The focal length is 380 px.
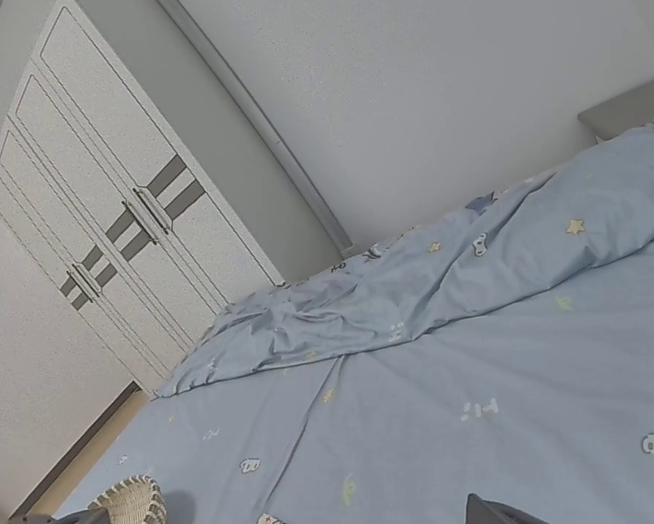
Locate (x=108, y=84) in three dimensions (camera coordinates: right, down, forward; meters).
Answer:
(-0.828, -0.726, 1.313)

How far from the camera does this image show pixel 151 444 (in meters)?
0.934

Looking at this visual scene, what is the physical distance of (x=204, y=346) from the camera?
4.156 ft

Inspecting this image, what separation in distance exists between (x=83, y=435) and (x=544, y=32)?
438.2 cm

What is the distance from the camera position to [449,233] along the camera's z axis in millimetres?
882

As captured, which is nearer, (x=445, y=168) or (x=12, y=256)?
(x=445, y=168)

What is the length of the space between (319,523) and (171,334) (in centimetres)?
171.1

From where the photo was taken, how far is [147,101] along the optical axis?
1305mm

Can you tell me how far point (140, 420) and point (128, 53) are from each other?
1.386 metres

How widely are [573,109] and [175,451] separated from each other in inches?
69.79

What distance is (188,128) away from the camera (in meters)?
1.404

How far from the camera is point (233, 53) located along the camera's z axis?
164.0cm

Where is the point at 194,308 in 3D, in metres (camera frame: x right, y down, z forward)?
(-0.637, 0.215, 1.760)

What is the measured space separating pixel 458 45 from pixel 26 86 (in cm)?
187.5

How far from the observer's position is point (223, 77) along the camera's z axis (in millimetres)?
1698

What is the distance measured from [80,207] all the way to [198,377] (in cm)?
119.1

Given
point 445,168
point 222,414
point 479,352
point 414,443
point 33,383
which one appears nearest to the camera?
point 414,443

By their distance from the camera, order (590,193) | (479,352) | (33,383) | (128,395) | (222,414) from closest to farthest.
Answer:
1. (479,352)
2. (590,193)
3. (222,414)
4. (33,383)
5. (128,395)

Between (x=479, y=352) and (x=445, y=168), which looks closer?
(x=479, y=352)

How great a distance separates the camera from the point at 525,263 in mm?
629

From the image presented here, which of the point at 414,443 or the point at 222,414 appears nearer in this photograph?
the point at 414,443

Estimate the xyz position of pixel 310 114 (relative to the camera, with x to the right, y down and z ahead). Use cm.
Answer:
(-6.5, -65.9, 169.3)

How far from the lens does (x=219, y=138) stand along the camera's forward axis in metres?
1.534
